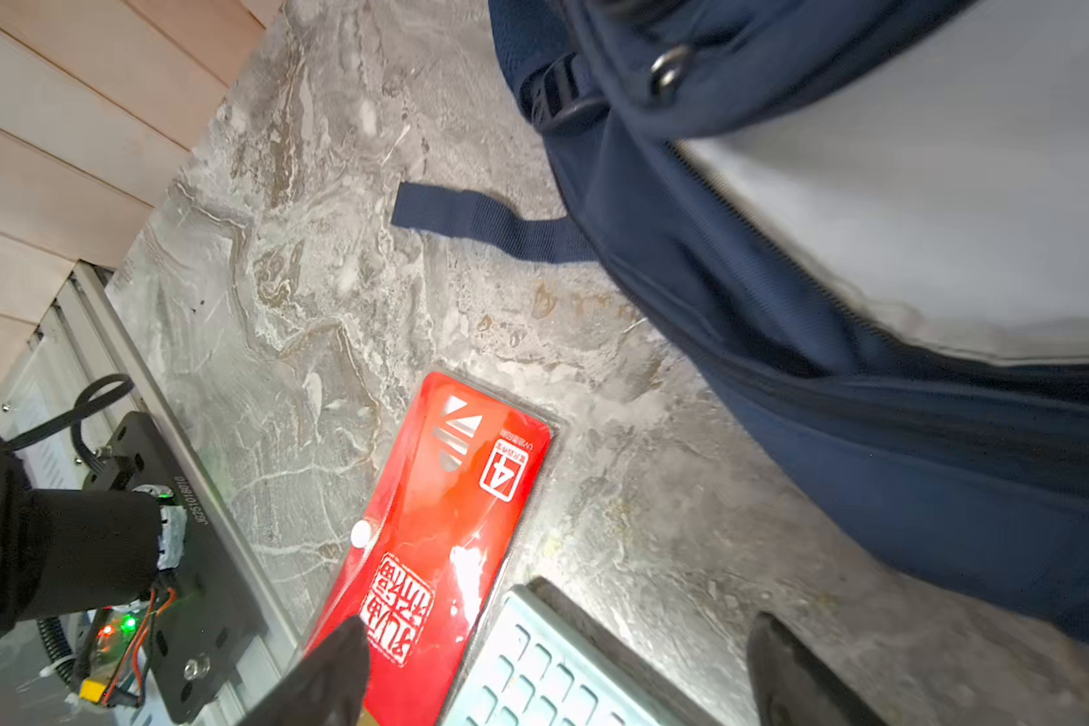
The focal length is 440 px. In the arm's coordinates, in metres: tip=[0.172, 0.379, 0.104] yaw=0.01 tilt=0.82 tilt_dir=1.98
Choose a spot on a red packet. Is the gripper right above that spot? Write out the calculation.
Red packet: pixel (448, 533)
Where the gripper would land: (643, 580)
Offset right in the picture: about -0.087 m
Offset up in the picture: about 0.017 m
Picture right, in the arm's axes = (cos(yaw), sin(yaw)) = (cos(0.01), sin(0.01)) = (1.000, 0.010)
Picture up, in the arm's axes = (-sin(yaw), cos(yaw)) = (-0.010, 1.000)
Move = offset right * picture right + offset up * picture up = -0.087 * (1.000, 0.010) + 0.017 * (-0.010, 1.000) = (-0.087, 0.016) m
New position = tip + move = (0.172, 0.379) + (-0.087, 0.016) = (0.085, 0.395) m
Distance to move = sqrt((-0.087)^2 + 0.016^2) = 0.088 m
Lined up (within 0.02 m)? 0.088 >= 0.02, so no
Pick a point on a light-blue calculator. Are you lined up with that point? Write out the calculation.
Light-blue calculator: pixel (571, 717)
Where the gripper would land: (643, 580)
Offset right in the picture: about -0.025 m
Offset up in the picture: about -0.043 m
Picture right, in the arm's axes = (cos(yaw), sin(yaw)) = (cos(0.01), sin(0.01)) = (1.000, 0.010)
Picture up, in the arm's axes = (-sin(yaw), cos(yaw)) = (-0.010, 1.000)
Move = offset right * picture right + offset up * picture up = -0.025 * (1.000, 0.010) + (-0.043) * (-0.010, 1.000) = (-0.025, -0.043) m
New position = tip + move = (0.172, 0.379) + (-0.025, -0.043) = (0.147, 0.336) m
Distance to move = sqrt((-0.025)^2 + (-0.043)^2) = 0.050 m
Lined up (within 0.02 m)? 0.050 >= 0.02, so no
